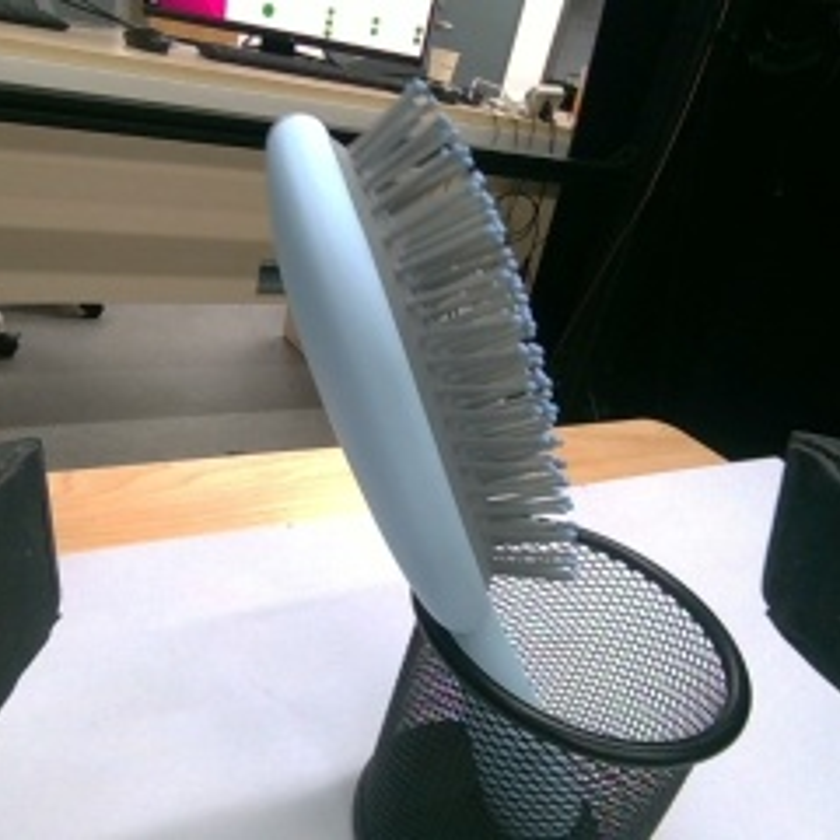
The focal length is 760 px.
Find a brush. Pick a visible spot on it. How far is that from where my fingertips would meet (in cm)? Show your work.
Where the fingertips would meet: at (400, 464), depth: about 11.2 cm
Brush: at (404, 285), depth: about 12.9 cm
Forward = object depth - fingertip depth = 12.9 - 11.2 = 1.7 cm
Right of the fingertips: about 0.2 cm
Down from the fingertips: about -2.9 cm
Straight-line distance = sqrt(forward^2 + right^2 + down^2) = sqrt(1.7^2 + 0.2^2 + (-2.9)^2) = 3.4 cm
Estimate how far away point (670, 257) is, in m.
1.37
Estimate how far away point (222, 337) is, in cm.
209.6
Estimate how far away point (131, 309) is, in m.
2.14
